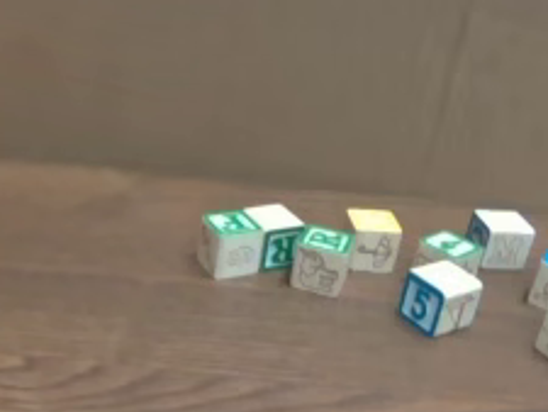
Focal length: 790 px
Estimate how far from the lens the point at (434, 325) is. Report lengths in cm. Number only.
45.7
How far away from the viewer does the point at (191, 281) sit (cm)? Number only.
47.7
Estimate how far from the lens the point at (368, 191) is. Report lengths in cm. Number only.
64.7
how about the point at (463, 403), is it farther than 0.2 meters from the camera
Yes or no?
Yes.
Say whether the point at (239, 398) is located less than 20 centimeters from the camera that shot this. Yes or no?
No.
